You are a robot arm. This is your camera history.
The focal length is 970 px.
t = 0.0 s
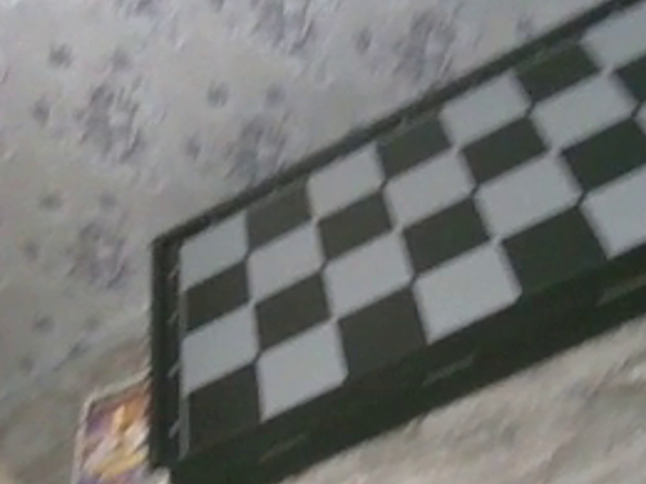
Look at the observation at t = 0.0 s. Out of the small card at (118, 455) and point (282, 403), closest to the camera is point (282, 403).
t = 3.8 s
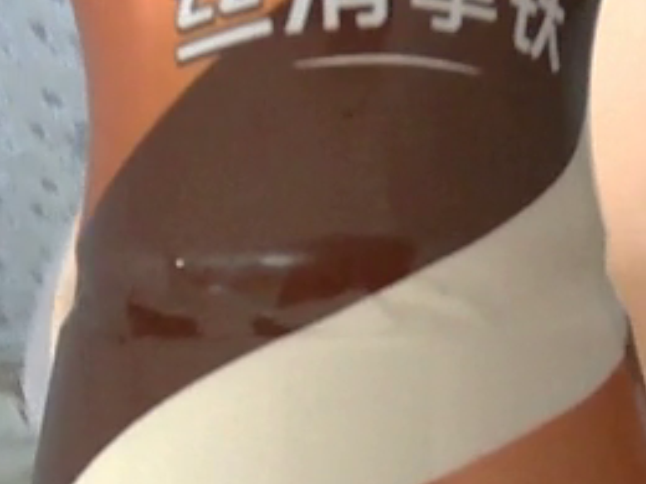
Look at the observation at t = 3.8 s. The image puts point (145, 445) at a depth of 64 millimetres.
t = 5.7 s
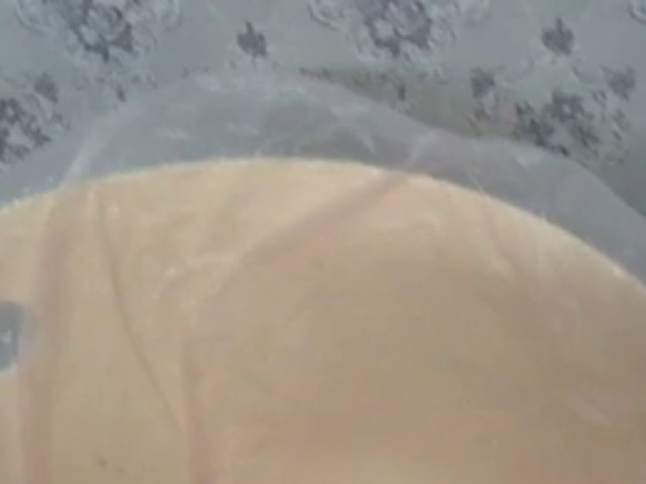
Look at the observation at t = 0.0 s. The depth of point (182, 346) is 479 millimetres.
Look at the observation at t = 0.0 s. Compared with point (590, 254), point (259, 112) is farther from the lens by 194 millimetres.
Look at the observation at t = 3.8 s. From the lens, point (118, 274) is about 69 millimetres away.
